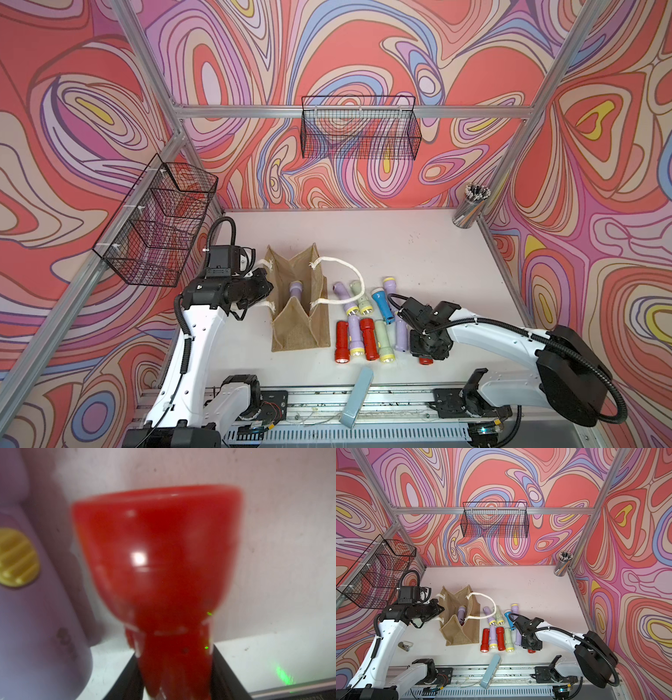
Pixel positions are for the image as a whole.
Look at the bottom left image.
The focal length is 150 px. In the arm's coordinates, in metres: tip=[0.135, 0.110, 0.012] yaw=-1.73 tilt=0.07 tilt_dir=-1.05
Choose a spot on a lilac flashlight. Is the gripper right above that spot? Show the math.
Lilac flashlight: pixel (19, 597)
Spot straight below the gripper: (178, 644)
Offset right in the picture ~ -0.053 m
Offset up in the picture ~ 0.058 m
Picture right, in the arm's axes = (cos(yaw), sin(yaw)) = (cos(-1.73), sin(-1.73)) = (-0.159, -0.987)
Picture up, in the arm's axes = (-sin(yaw), cos(yaw)) = (0.987, -0.159)
Move = offset right * picture right + offset up * picture up = -0.053 * (-0.159, -0.987) + 0.058 * (0.987, -0.159) = (0.066, 0.043) m
Goal = tip + move = (0.135, 0.110) + (0.066, 0.043) = (0.201, 0.153) m
Distance to move = sqrt(0.066**2 + 0.043**2) = 0.079 m
Lined up (within 0.02 m)? 0.079 >= 0.02, so no
